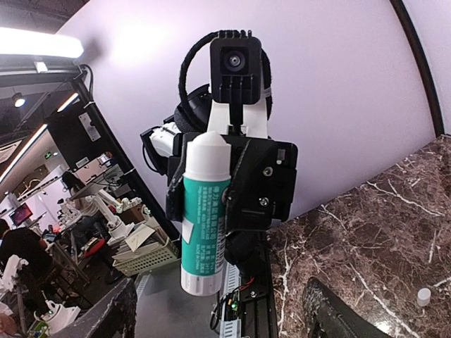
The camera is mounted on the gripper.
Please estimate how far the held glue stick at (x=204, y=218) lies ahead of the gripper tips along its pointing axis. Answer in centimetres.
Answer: Approx. 2.7 cm
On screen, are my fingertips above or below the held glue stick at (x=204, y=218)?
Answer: Below
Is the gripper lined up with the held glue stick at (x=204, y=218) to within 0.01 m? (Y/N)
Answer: N
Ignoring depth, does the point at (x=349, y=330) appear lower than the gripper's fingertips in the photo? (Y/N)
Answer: Y
